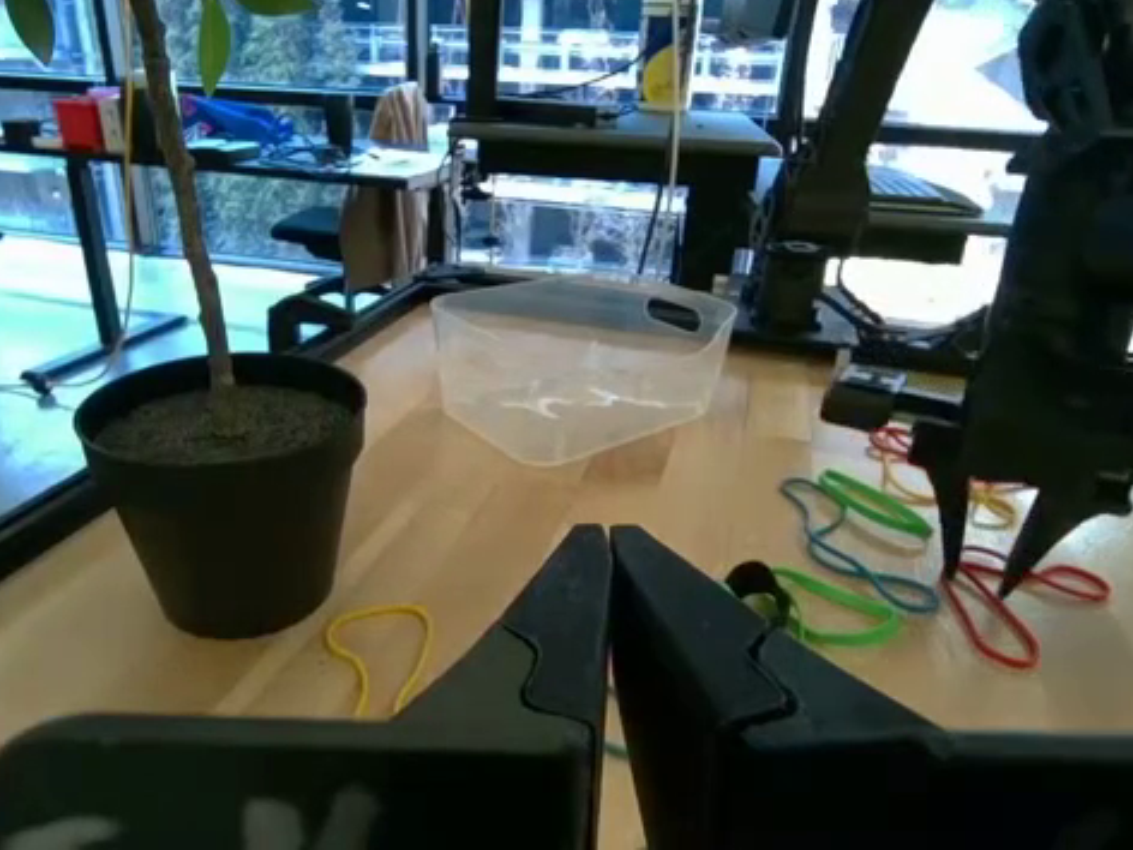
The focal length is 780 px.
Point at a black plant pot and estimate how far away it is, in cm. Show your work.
Location: (234, 524)
Edges: (115, 505), (347, 488)
Apparent size = √((347 - 115)² + (505 - 488)²) = 233 px
Physical size ≈ 9.2 cm
Depth = focal length × physical size / apparent size = 780 × 9.2 / 233 = 30.8 cm
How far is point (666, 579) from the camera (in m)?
0.086
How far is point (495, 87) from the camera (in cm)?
113.7
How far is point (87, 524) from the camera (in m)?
0.418
